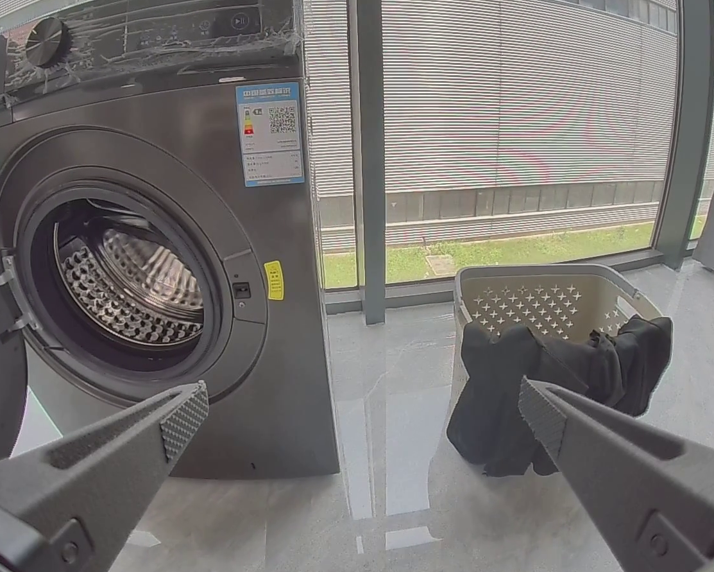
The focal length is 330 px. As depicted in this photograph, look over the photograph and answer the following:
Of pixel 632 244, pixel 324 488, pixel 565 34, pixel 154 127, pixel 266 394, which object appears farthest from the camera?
pixel 632 244

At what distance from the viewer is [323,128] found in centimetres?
89.1

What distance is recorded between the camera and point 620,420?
0.07m

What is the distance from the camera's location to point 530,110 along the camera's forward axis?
932 millimetres

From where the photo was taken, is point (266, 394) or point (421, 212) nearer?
point (266, 394)

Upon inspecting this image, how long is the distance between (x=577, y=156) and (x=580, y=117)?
14.4 cm

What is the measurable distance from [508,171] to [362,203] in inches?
21.57

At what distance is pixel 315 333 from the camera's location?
460mm

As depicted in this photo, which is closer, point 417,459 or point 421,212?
point 417,459

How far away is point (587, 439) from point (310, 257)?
0.36 meters

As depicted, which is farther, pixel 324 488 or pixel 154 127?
pixel 324 488

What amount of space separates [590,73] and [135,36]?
133.7cm

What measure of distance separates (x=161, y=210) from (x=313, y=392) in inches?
13.48

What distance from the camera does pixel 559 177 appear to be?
3.520 ft

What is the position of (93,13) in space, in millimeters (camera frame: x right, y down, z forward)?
(-294, -280, 223)

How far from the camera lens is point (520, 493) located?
23.31 inches

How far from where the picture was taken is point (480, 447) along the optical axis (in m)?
0.51

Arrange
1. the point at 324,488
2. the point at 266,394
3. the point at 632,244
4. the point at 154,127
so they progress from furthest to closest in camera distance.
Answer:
the point at 632,244, the point at 324,488, the point at 266,394, the point at 154,127

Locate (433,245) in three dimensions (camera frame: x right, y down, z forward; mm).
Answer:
(272, -138, 1158)

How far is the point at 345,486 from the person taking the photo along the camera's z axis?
25.45 inches

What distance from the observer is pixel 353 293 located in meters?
1.18

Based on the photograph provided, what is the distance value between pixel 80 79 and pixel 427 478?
0.86 metres

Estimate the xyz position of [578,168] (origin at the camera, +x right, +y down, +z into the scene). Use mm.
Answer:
(844, -411, 1062)
